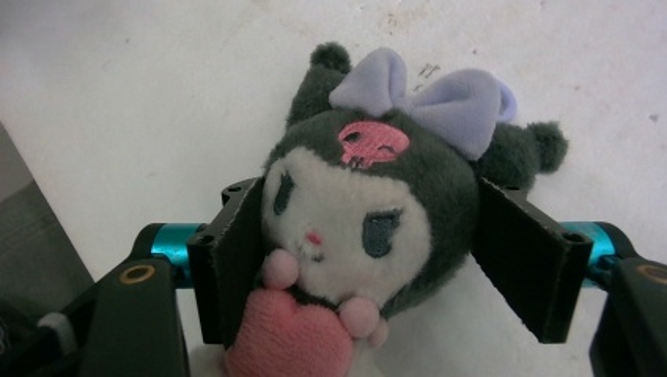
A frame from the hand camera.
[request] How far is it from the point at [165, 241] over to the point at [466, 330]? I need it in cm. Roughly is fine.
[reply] 9
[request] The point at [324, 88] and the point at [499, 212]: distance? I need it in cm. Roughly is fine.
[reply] 7
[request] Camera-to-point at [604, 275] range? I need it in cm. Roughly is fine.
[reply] 7
